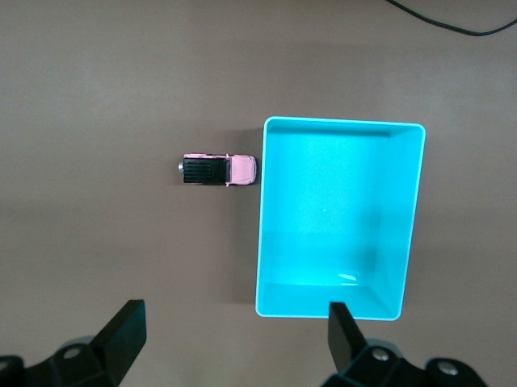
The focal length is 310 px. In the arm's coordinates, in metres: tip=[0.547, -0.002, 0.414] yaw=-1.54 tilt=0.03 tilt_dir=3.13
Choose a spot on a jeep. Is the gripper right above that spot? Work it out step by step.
Jeep: at (217, 169)
Going straight down, the gripper lands at: (252, 195)
Gap right in the image ≈ -0.056 m
Gap up in the image ≈ 0.049 m
Image right, in the arm's axes = (cos(yaw), sin(yaw)) = (cos(-1.54), sin(-1.54)) = (0.031, -1.000)
Image up, in the arm's axes = (-sin(yaw), cos(yaw)) = (1.000, 0.031)
Move = gap right × image right + gap up × image up = -0.056 × (0.031, -1.000) + 0.049 × (1.000, 0.031) = (0.047, 0.058) m
Target = tip + move = (0.547, -0.002) + (0.047, 0.058) = (0.594, 0.056) m
Length of the move = √(0.047² + 0.058²) = 0.075 m
Lined up (within 0.02 m)? 0.075 ≥ 0.02, so no
